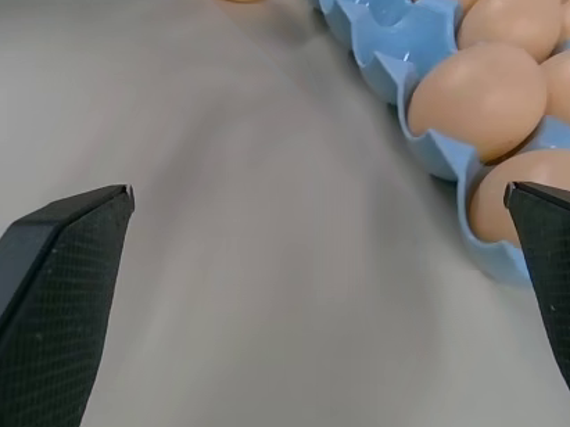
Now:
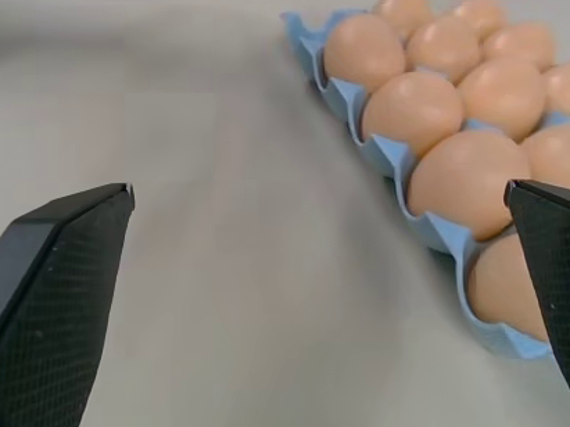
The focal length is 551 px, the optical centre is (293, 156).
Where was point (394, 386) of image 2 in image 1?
[382, 303]
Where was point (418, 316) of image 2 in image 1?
[413, 238]
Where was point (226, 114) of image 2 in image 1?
[225, 35]
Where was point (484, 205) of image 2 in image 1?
[492, 125]
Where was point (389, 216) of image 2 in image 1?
[389, 142]
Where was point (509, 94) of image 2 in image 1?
[526, 19]
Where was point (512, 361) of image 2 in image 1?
[511, 287]
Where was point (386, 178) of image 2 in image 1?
[389, 105]
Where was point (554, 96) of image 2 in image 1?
out of view
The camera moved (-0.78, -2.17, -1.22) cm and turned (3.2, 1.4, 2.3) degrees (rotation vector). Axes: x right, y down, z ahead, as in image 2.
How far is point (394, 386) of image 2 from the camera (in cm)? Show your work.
Match in image 1: (382, 303)
Lens distortion: small
With the camera's turn undone = (382, 303) rotated by (-3.2, -1.4, -2.3) degrees = (376, 332)
Shift in y = 332 - 386 = -54 px
Pixels from centre = 332 - 156 = 176 px
Depth = (focal length · move down - pixels from centre · move ahead) / shift = (551 · (-2.17) - 176 · (-1.22)) / (-54) = (-1195.67 - (-214.72)) / (-54) = -980.95 / (-54) = 18.2 cm
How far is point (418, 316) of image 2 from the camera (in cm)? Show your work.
Match in image 1: (413, 238)
Lens distortion: small
With the camera's turn undone = (413, 238) rotated by (-3.2, -1.4, -2.3) degrees = (404, 265)
Shift in y = 265 - 316 = -51 px
Pixels from centre = 265 - 156 = 109 px
Depth = (focal length · move down - pixels from centre · move ahead) / shift = (551 · (-2.17) - 109 · (-1.22)) / (-51) = (-1195.67 - (-132.98)) / (-51) = -1062.69 / (-51) = 20.8 cm
